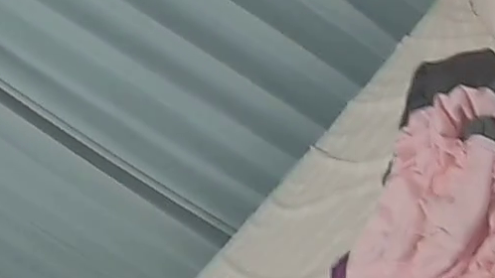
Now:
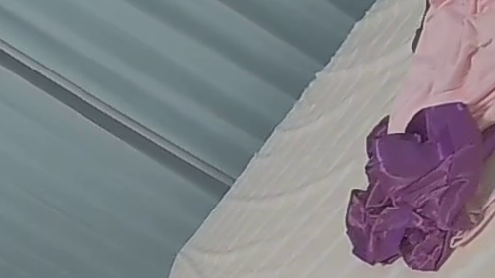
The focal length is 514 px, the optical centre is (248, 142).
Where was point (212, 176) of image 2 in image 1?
[213, 225]
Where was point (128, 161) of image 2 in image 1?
[132, 206]
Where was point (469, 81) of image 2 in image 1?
[414, 265]
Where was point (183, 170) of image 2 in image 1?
[185, 218]
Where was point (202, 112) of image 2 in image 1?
[204, 166]
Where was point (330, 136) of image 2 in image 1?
[311, 232]
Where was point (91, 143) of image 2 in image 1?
[97, 187]
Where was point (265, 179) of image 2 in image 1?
[254, 254]
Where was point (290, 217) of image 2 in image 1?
out of view
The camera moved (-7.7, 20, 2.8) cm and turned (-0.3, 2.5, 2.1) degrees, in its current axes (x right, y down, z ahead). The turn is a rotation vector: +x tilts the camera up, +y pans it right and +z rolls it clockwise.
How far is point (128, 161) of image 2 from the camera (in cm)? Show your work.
Match in image 1: (132, 206)
Lens distortion: small
Without the rotation = (132, 206) rotated by (0.3, -2.5, -2.1) degrees = (111, 209)
Disparity in y = 209 - 161 = 48 px
Pixels from centre = 209 - 142 = 67 px
Depth = (focal length · move down - pixels from centre · move ahead) / disparity = (514 · 20 - 67 · 2.8) / 48 = (10280 - 187.6) / 48 = 10092.4 / 48 = 210.3 cm
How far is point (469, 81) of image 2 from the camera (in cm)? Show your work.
Match in image 1: (414, 265)
Lens distortion: too large to triangulate
Estimated depth ≈ 54.8 cm
